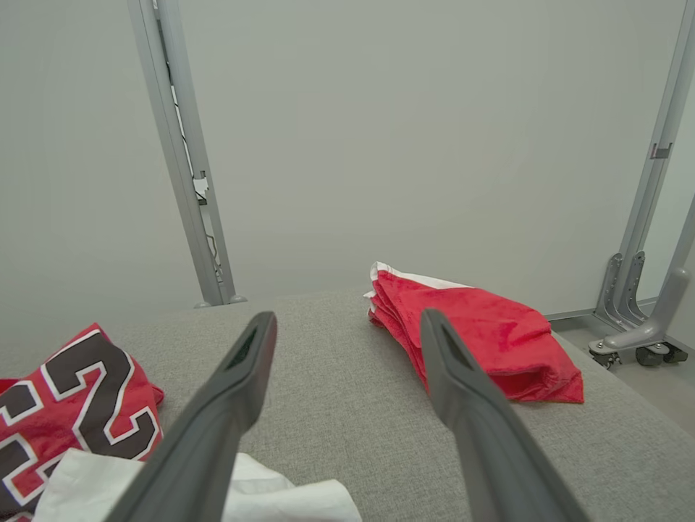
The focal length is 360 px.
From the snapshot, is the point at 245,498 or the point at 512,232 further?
the point at 512,232

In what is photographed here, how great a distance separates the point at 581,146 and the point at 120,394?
93.5cm

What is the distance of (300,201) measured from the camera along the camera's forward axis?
723mm

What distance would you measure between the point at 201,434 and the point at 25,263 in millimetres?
812

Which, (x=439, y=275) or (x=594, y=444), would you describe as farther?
(x=439, y=275)

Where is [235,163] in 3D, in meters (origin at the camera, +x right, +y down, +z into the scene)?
(-0.208, -0.180, 0.675)

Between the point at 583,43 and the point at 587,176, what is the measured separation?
26.8 cm

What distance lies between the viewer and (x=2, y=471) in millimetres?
148

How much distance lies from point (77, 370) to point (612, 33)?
998mm

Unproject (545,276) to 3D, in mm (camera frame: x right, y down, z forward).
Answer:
(500, 40, 906)

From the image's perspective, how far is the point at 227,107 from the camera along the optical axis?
0.642 m

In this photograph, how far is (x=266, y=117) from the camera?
0.659 metres

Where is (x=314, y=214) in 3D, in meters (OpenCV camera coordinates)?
(-0.069, -0.093, 0.739)

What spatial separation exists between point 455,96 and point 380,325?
0.536 meters

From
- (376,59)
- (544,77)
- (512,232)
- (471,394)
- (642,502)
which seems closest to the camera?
(471,394)

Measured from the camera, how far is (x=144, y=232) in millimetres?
670

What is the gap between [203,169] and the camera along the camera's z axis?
668 millimetres

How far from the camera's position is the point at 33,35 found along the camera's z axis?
1.769 feet

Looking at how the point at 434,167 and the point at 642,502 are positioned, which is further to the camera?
the point at 434,167

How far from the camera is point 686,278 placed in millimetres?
744

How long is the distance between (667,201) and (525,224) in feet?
1.210

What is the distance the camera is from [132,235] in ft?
2.191

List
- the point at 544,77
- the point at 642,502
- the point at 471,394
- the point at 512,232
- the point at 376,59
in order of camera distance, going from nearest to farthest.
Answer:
the point at 471,394 → the point at 642,502 → the point at 376,59 → the point at 544,77 → the point at 512,232
